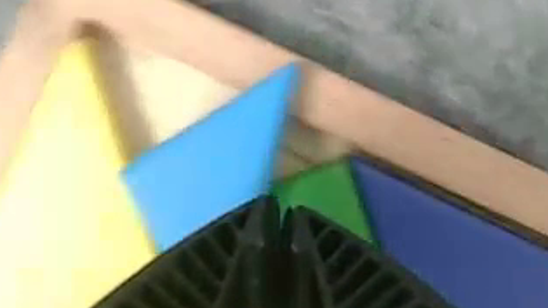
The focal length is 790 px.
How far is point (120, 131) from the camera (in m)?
0.15
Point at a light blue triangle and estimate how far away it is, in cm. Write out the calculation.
Location: (214, 162)
Opposite edges: (139, 214), (289, 119)
Size in pixels = sqrt((289 - 139)^2 + (214 - 119)^2) = 178 px
Real size ≈ 3.1 cm
Depth = focal length * real size / size in pixels = 790 * 3.1 / 178 = 13.8 cm
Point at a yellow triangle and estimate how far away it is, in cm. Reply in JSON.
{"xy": [28, 275], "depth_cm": 14.3}
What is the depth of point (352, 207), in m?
0.14
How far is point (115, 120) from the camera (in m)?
0.14
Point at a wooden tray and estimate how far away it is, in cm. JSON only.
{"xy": [11, 141], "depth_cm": 14.1}
